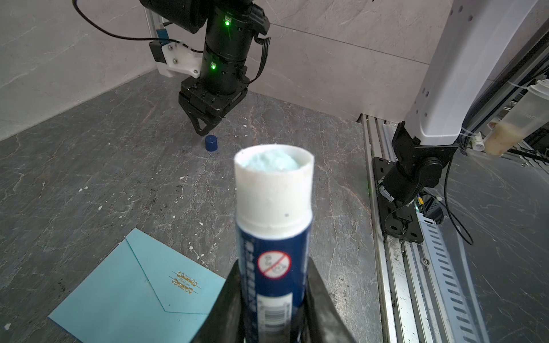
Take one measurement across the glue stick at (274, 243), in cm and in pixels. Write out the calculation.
True size ~ 2.2 cm
Edge pixels: (237, 243), (308, 243)
Size in pixels = 308 - 237 = 71 px
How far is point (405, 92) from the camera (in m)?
0.572
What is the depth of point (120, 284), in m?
0.239
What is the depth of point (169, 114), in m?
0.488
